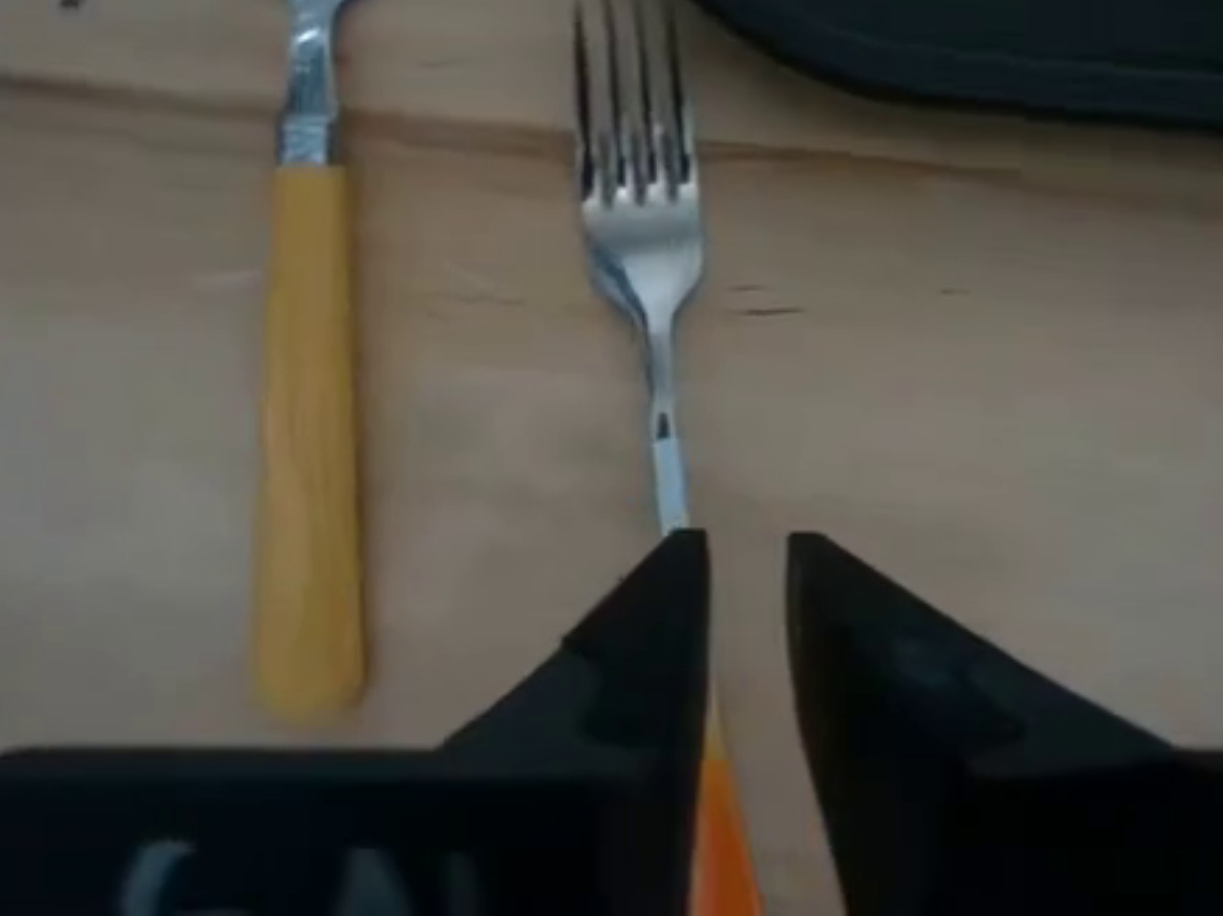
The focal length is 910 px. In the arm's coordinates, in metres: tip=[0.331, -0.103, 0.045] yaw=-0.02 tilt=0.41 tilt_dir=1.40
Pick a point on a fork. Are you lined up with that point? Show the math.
Fork: pixel (646, 219)
Going straight down, the gripper lands at: (714, 547)
Gap right in the image ≈ -0.011 m
Gap up in the image ≈ 0.058 m
Image right, in the arm's axes = (cos(yaw), sin(yaw)) = (cos(-0.02), sin(-0.02)) = (1.000, -0.020)
Image up, in the arm's axes = (-sin(yaw), cos(yaw)) = (0.020, 1.000)
Move = gap right * image right + gap up * image up = -0.011 * (1.000, -0.020) + 0.058 * (0.020, 1.000) = (-0.010, 0.058) m
Target = tip + move = (0.331, -0.103) + (-0.010, 0.058) = (0.321, -0.045) m
Distance to move = sqrt((-0.010)^2 + 0.058^2) = 0.059 m
Lined up (within 0.02 m)? 0.059 >= 0.02, so no
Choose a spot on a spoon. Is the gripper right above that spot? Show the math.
Spoon: pixel (305, 330)
Going straight down, the gripper lands at: (714, 547)
Gap right in the image ≈ -0.069 m
Gap up in the image ≈ 0.037 m
Image right, in the arm's axes = (cos(yaw), sin(yaw)) = (cos(-0.02), sin(-0.02)) = (1.000, -0.020)
Image up, in the arm's axes = (-sin(yaw), cos(yaw)) = (0.020, 1.000)
Move = gap right * image right + gap up * image up = -0.069 * (1.000, -0.020) + 0.037 * (0.020, 1.000) = (-0.068, 0.038) m
Target = tip + move = (0.331, -0.103) + (-0.068, 0.038) = (0.263, -0.065) m
Distance to move = sqrt((-0.068)^2 + 0.038^2) = 0.078 m
Lined up (within 0.02 m)? 0.078 >= 0.02, so no
